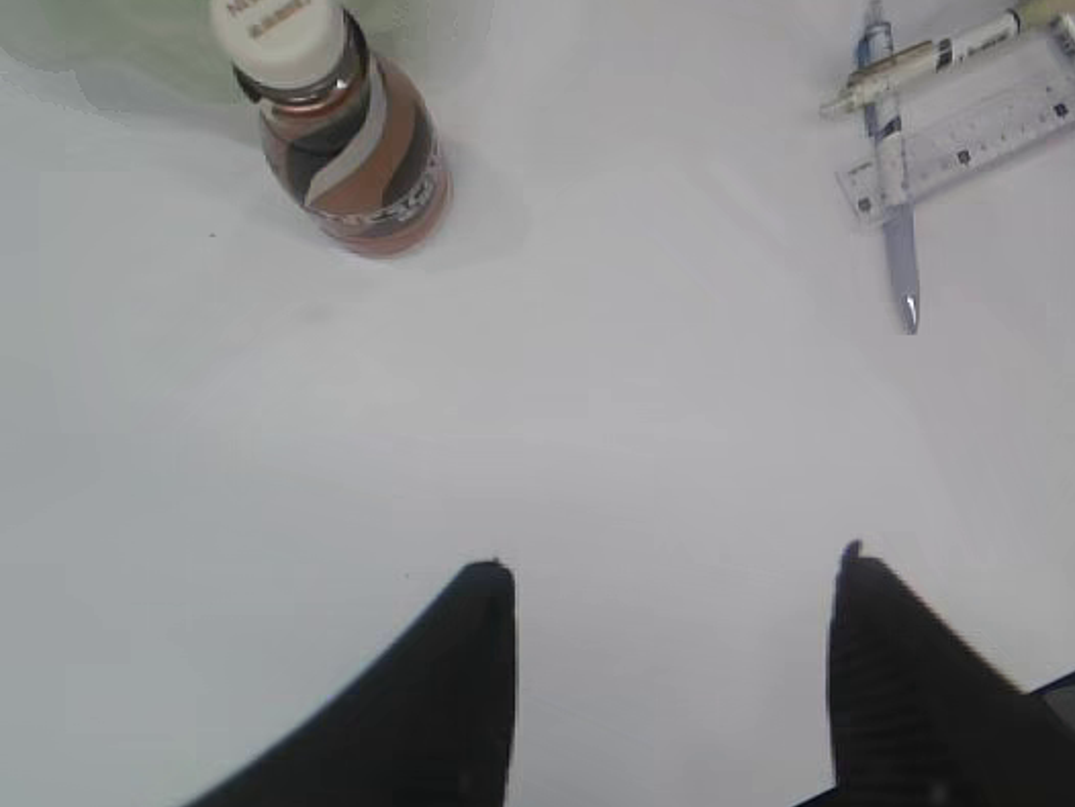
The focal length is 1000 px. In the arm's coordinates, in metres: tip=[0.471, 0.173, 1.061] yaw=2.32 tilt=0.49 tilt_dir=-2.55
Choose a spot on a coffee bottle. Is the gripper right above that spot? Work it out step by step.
Coffee bottle: at (338, 115)
Spot straight below the gripper: (602, 525)
Gap right in the picture ≈ -0.083 m
Gap up in the picture ≈ 0.124 m
Picture right, in the arm's axes = (cos(yaw), sin(yaw)) = (cos(2.32), sin(2.32)) = (-0.681, 0.732)
Picture up, in the arm's axes = (-sin(yaw), cos(yaw)) = (-0.732, -0.681)
Move = gap right * picture right + gap up * picture up = -0.083 * (-0.681, 0.732) + 0.124 * (-0.732, -0.681) = (-0.034, -0.145) m
New position = tip + move = (0.471, 0.173) + (-0.034, -0.145) = (0.437, 0.028) m
Distance to move = sqrt((-0.034)^2 + (-0.145)^2) = 0.149 m
Lined up (within 0.02 m)? 0.149 >= 0.02, so no
